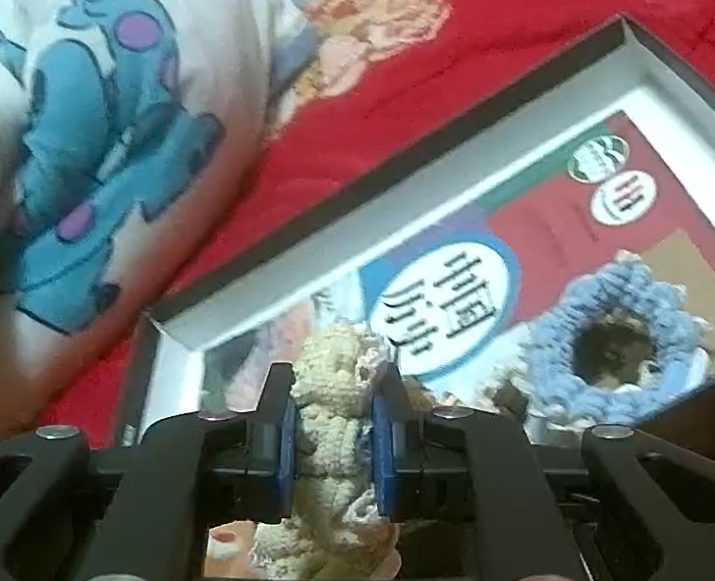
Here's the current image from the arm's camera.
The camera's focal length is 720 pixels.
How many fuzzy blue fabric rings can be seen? There is one fuzzy blue ring.
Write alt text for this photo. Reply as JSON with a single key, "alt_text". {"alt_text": "A robot gripper holds a fuzzy cream fabric item over an open shallow box with a blue scrunchie-like ring inside."}
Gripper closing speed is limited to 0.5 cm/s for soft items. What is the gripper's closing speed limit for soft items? 0.5 cm/s
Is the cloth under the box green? No, it's red.
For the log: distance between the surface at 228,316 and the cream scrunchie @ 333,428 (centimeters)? 30.2 cm
